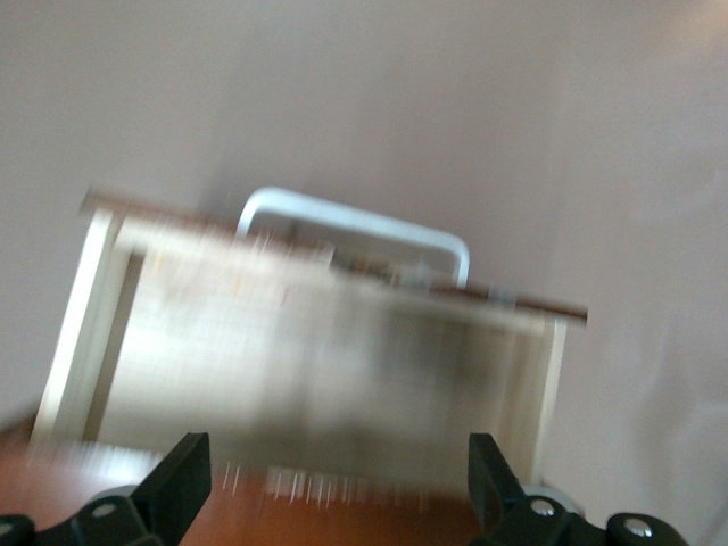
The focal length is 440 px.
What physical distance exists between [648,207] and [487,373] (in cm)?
34.6

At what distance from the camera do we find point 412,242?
1.553ft

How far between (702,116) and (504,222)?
31.5cm

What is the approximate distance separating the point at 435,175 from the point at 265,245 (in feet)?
0.886

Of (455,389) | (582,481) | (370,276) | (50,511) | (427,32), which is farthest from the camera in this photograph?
(582,481)

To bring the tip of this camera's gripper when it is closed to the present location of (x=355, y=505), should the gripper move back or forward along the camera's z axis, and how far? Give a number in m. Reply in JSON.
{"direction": "forward", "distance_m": 0.078}

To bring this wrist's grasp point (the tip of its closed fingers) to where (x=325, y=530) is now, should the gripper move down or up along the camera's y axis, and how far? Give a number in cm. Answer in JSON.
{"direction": "down", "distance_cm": 7.6}

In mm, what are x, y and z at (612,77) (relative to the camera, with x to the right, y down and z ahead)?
(298, -243, 531)

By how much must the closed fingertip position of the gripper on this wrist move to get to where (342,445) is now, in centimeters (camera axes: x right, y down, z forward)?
(-0.9, 6.7, 17.5)

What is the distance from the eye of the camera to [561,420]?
508 mm

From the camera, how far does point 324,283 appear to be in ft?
1.123

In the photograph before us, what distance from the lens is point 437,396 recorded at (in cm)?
35.7

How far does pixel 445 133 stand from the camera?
483 millimetres

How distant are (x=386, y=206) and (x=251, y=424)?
256mm

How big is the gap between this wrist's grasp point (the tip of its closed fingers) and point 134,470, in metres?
0.127

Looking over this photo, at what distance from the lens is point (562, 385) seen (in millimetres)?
509

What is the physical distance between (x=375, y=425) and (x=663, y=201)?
1.522ft

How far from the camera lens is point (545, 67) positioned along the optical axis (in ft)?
1.677

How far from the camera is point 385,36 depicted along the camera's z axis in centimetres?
47.0

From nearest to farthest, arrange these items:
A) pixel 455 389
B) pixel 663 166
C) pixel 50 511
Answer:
1. pixel 50 511
2. pixel 455 389
3. pixel 663 166

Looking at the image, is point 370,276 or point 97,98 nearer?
point 370,276

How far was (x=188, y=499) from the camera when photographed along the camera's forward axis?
13.4cm

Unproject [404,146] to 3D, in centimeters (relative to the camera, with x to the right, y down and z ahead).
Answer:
(4.0, -14.2, 47.3)

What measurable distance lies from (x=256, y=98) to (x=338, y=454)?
0.344m

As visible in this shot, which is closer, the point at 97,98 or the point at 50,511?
the point at 50,511

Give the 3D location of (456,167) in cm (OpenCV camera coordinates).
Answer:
(9.8, -12.2, 48.6)

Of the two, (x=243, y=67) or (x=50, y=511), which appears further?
(x=243, y=67)
